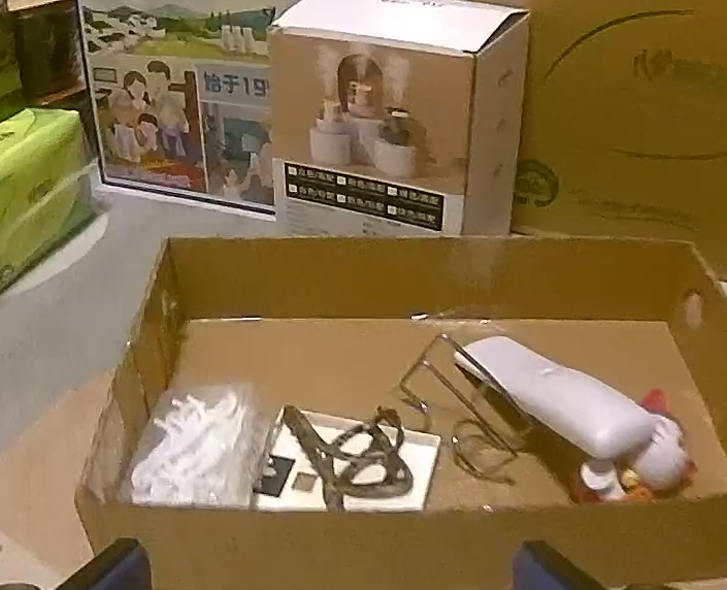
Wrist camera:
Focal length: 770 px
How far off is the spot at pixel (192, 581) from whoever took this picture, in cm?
32.0 cm
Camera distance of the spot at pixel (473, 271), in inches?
19.0 in
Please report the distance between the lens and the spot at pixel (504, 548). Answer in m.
0.307 m
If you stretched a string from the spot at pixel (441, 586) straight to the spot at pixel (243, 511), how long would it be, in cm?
10.0 cm
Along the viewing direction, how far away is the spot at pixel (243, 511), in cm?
29.0 cm
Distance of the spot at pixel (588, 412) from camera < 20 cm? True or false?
false
